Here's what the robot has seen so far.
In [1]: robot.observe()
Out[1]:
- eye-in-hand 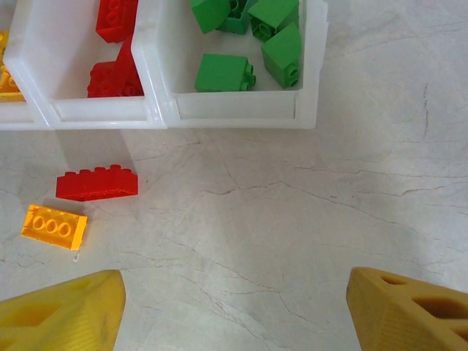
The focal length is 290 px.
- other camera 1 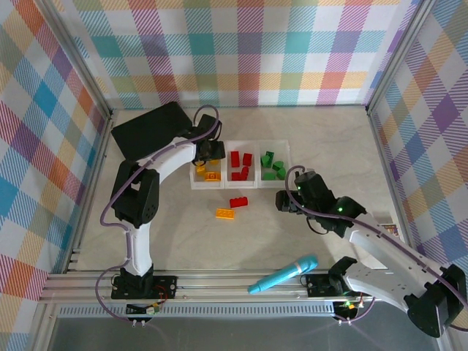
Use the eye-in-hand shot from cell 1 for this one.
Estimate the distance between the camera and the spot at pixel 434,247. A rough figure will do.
201 mm
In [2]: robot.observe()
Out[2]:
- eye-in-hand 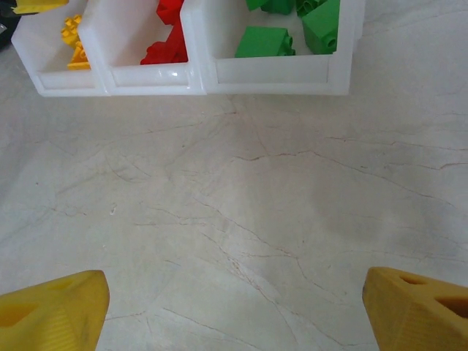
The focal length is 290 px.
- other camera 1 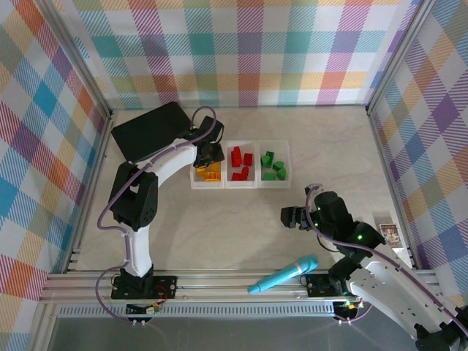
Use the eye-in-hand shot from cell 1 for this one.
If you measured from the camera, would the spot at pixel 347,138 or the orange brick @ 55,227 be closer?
The spot at pixel 347,138
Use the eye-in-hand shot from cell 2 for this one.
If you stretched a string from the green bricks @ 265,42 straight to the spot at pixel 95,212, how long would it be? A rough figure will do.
238 mm
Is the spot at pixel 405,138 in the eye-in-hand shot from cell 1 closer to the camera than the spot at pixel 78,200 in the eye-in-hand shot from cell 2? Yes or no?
Yes
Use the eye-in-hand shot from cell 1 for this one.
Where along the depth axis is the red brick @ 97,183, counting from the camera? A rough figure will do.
244 mm
